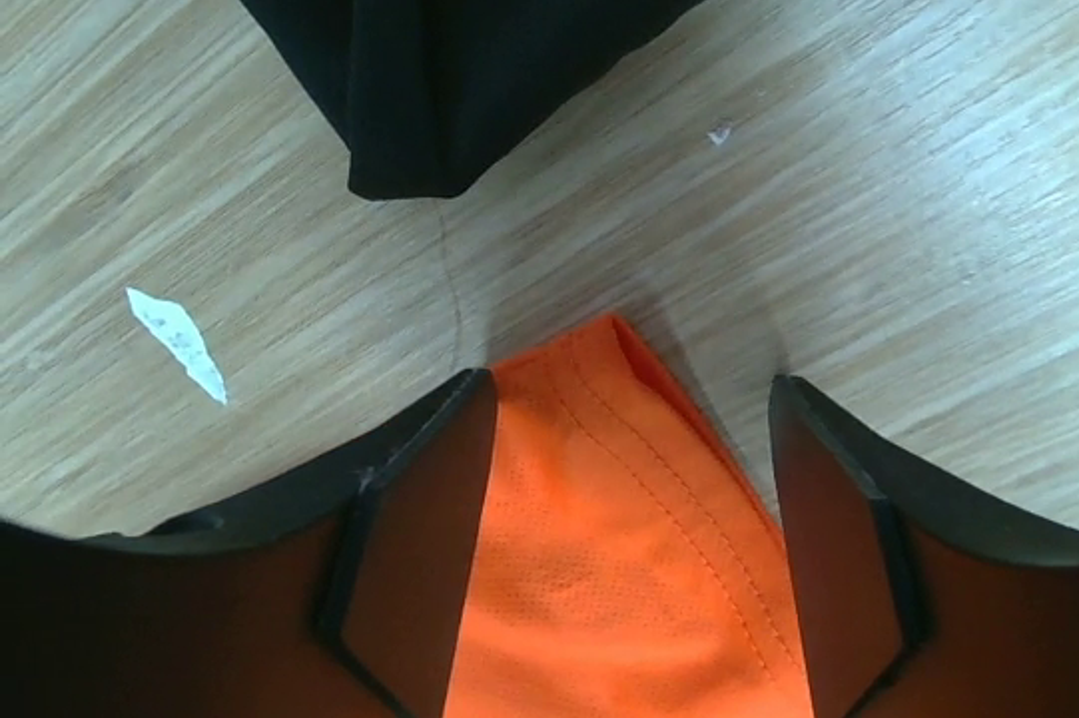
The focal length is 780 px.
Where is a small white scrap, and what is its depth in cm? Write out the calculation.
Position in the image: (166, 320)
Endpoints: (138, 290), (222, 381)
Span in the image = √((222 − 138)² + (381 − 290)²) = 124 px
Actual span ≈ 2.4 cm
Depth = focal length × actual span ÷ span in the image = 780 × 2.4 ÷ 124 = 15.1 cm
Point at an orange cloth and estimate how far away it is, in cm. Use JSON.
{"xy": [631, 645], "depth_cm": 17.7}
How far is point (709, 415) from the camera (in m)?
0.157
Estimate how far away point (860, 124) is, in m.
0.132
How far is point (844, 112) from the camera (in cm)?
13.1
